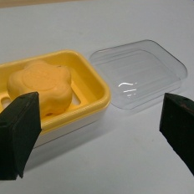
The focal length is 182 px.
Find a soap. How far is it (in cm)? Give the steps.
Location: (41, 84)
Opposite edges: (19, 70), (69, 104)
Size in the image = √((69 − 19)² + (104 − 70)²) = 60 px
True size ≈ 5.9 cm
Depth = focal length × true size ÷ size in the image = 182 × 5.9 ÷ 60 = 17.9 cm
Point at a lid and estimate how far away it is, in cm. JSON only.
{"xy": [140, 72], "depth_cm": 27.4}
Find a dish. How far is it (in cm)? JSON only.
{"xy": [89, 72], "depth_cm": 20.9}
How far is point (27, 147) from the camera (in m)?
0.078
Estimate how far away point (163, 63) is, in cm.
29.8
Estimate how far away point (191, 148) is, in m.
0.074
